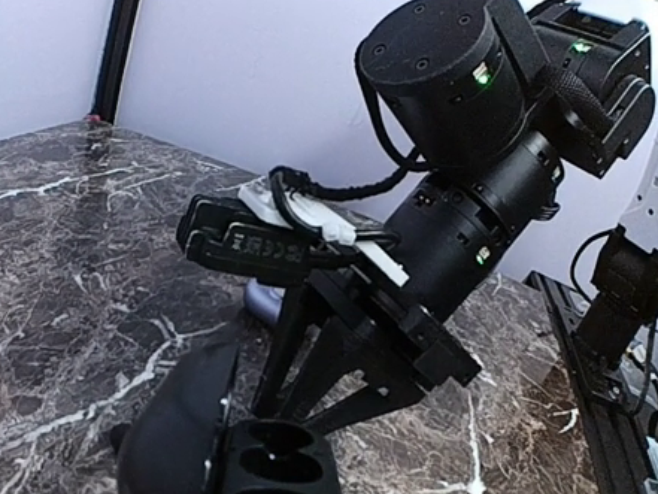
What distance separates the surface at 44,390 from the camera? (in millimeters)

241

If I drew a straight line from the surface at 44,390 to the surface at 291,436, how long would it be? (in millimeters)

213

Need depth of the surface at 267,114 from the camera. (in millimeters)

738

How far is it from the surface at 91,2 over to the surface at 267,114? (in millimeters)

319

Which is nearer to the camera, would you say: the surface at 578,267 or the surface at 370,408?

surface at 370,408

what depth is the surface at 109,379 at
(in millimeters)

269

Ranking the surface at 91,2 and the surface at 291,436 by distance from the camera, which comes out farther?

surface at 91,2

